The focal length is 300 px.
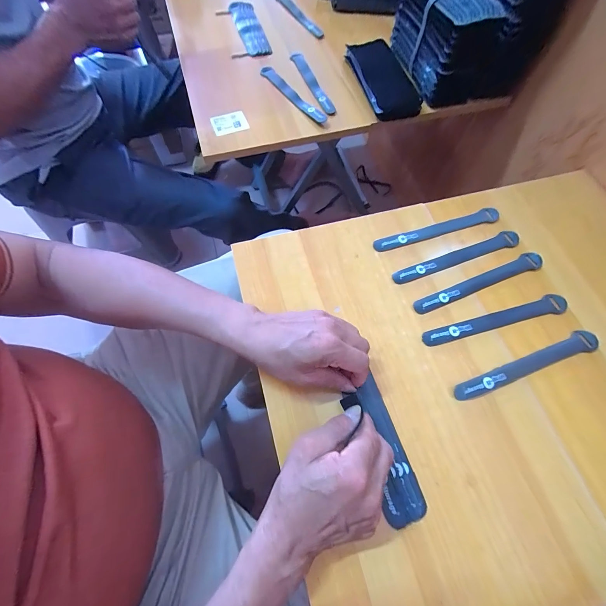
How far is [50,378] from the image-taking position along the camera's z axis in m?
0.27

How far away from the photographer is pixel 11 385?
0.23 m

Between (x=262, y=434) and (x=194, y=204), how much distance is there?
586mm

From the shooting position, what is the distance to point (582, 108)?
0.48m

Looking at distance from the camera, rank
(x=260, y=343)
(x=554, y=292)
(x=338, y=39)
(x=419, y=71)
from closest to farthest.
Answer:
(x=260, y=343) < (x=554, y=292) < (x=419, y=71) < (x=338, y=39)

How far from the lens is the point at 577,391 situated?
0.34 metres

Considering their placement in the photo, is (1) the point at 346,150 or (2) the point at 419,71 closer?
(2) the point at 419,71

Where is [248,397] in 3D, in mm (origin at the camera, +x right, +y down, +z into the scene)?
(-142, 243, 764)

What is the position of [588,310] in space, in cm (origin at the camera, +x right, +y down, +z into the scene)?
(37.3, 0.9, 38.6)

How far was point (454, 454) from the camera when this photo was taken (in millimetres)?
314

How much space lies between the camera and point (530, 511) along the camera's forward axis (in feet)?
0.98

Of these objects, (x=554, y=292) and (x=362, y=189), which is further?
(x=362, y=189)

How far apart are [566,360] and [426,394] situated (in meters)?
0.18

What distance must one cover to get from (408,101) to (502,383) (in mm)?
497

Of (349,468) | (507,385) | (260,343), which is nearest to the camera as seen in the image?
(349,468)

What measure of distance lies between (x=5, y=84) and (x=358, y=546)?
2.549ft

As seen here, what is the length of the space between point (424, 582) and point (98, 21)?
890 millimetres

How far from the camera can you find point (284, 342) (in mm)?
289

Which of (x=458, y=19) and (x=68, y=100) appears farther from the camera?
(x=68, y=100)

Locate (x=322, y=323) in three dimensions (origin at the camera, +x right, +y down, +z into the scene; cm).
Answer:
(2.0, 2.1, 29.9)

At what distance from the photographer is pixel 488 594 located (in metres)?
0.27

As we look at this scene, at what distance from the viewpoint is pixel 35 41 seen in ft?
1.55

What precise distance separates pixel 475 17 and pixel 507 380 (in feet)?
1.77
